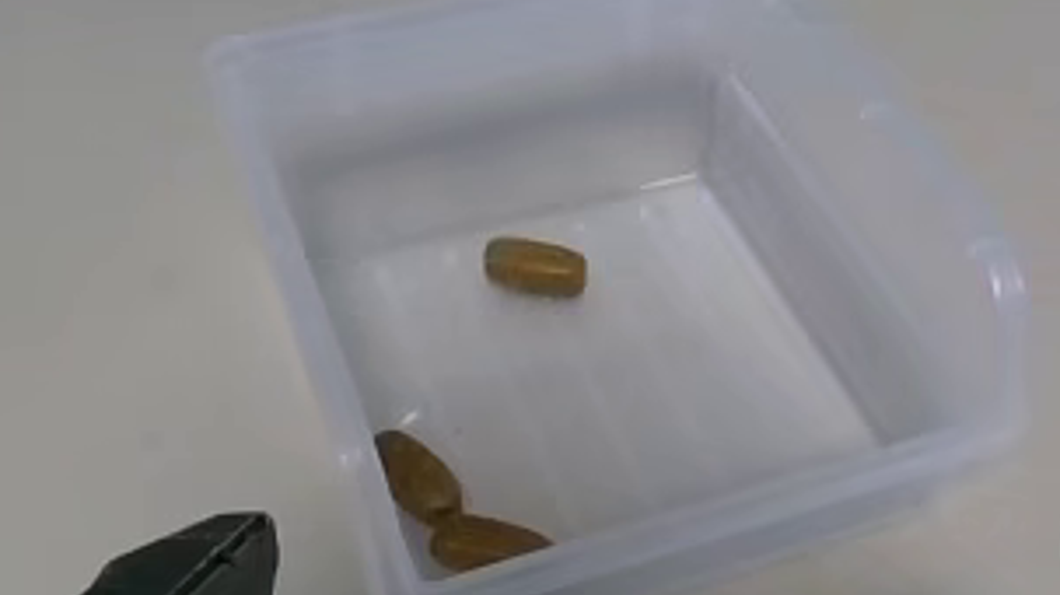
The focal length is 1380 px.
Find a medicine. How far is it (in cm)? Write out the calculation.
Location: (540, 271)
Edge pixels: (483, 257), (586, 278)
Size in the image = √((586 − 483)² + (278 − 257)²) = 105 px
True size ≈ 2.0 cm
Depth = focal length × true size / size in the image = 1380 × 2.0 / 105 = 26.3 cm
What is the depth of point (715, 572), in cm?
22.1
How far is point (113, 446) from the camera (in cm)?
23.9
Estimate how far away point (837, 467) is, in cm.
21.7
